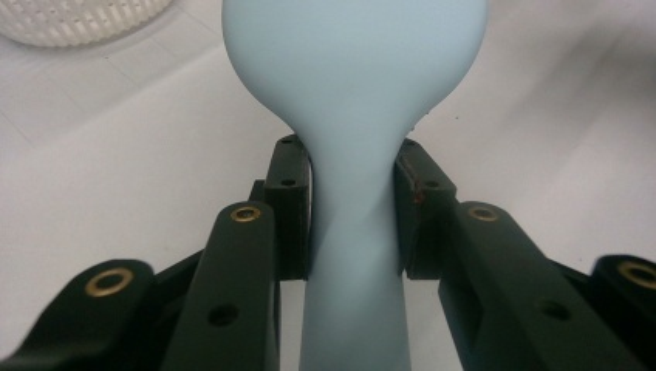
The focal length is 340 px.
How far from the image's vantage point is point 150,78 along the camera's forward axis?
19.7 centimetres

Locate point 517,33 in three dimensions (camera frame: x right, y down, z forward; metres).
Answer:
(0.139, -0.112, 0.245)

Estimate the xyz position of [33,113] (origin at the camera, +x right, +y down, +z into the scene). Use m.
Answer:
(-0.159, -0.039, 0.180)

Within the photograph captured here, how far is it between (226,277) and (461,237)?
0.05 metres

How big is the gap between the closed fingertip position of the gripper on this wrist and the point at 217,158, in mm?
94

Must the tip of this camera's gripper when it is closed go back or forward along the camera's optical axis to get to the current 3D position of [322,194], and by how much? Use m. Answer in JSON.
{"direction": "back", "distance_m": 0.018}

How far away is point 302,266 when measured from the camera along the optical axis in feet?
0.28

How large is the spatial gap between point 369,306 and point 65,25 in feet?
0.74

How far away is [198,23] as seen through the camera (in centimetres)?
22.1

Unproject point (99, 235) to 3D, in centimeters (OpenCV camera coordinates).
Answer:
(-10.5, 2.3, 15.3)

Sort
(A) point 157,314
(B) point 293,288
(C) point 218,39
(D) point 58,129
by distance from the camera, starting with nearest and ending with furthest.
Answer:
(A) point 157,314, (B) point 293,288, (D) point 58,129, (C) point 218,39

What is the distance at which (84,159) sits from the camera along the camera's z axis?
17.0cm

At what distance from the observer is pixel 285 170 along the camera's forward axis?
0.279 feet

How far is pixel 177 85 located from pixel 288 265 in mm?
158

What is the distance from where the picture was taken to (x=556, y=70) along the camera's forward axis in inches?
9.07

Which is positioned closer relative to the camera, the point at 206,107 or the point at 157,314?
the point at 157,314

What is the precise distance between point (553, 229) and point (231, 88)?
7.62 inches

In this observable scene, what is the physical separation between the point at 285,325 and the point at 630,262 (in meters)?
0.12

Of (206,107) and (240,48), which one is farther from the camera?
(206,107)

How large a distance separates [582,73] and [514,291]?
0.815ft

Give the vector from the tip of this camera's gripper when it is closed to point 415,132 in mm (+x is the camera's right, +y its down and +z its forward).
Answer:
(46, -27, 87)

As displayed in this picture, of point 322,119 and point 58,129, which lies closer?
point 322,119

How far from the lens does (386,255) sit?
0.278ft

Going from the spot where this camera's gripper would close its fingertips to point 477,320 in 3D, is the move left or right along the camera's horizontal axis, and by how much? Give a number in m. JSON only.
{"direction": "right", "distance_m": 0.023}

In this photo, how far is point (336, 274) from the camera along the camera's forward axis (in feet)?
0.27

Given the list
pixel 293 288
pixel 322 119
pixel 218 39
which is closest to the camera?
pixel 322 119

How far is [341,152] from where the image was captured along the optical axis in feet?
0.28
